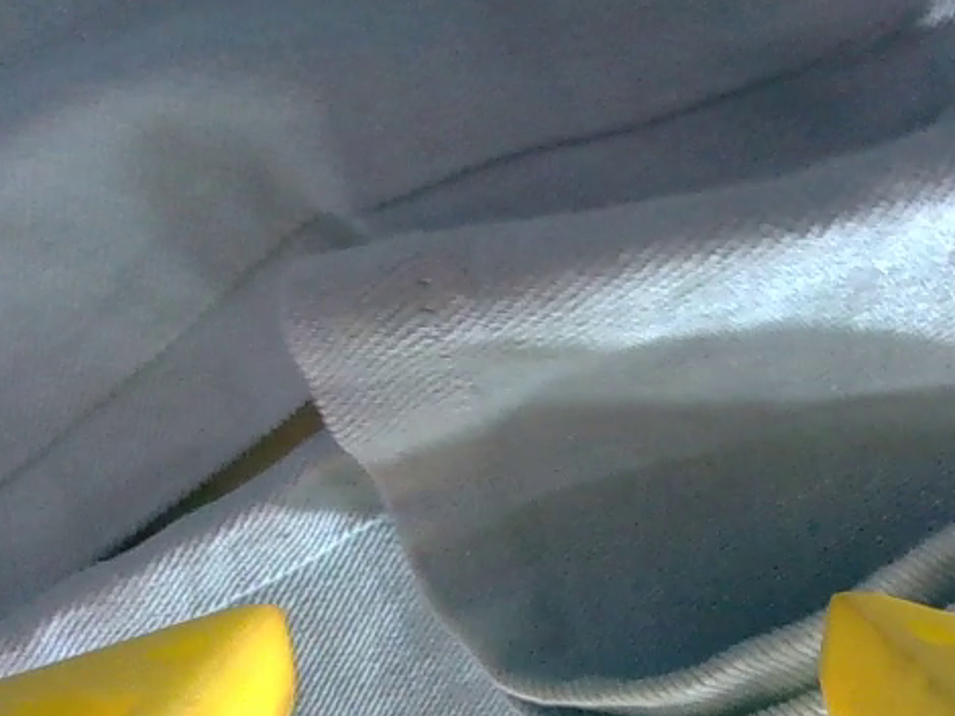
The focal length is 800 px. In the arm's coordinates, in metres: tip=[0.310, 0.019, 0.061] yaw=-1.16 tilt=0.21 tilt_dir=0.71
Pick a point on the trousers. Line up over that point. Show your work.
Trousers: at (701, 450)
Spot straight below the gripper: (571, 486)
Error right in the image ≈ 0.022 m
Error up in the image ≈ 0.006 m
Image right, in the arm's axes = (cos(yaw), sin(yaw)) = (cos(-1.16), sin(-1.16)) = (0.399, -0.917)
Image up, in the arm's axes = (-sin(yaw), cos(yaw)) = (0.917, 0.399)
Move = error right · image right + error up · image up = 0.022 · (0.399, -0.917) + 0.006 · (0.917, 0.399) = (0.014, -0.018) m
New position = tip + move = (0.310, 0.019) + (0.014, -0.018) = (0.324, 0.001) m
Length of the move = √(0.014² + (-0.018)²) = 0.023 m
Already lined up (within 0.02 m)? 0.023 ≥ 0.02, so no
